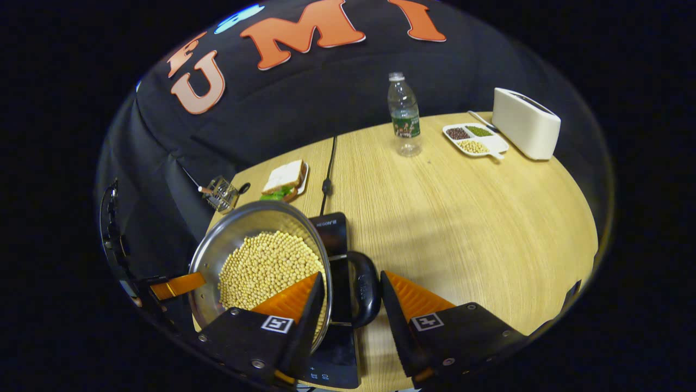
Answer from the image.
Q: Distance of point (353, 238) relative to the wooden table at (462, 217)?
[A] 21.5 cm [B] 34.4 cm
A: [A] 21.5 cm
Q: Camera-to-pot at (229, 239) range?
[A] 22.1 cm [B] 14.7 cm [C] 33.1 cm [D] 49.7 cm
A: [A] 22.1 cm
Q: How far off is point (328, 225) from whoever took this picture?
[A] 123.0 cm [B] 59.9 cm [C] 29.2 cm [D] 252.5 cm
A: [C] 29.2 cm
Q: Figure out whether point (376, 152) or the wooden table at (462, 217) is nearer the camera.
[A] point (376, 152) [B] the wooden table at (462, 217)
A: [B] the wooden table at (462, 217)
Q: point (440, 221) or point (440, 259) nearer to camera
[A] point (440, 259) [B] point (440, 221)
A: [A] point (440, 259)
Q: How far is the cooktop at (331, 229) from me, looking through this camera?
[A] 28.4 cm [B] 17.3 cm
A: [A] 28.4 cm
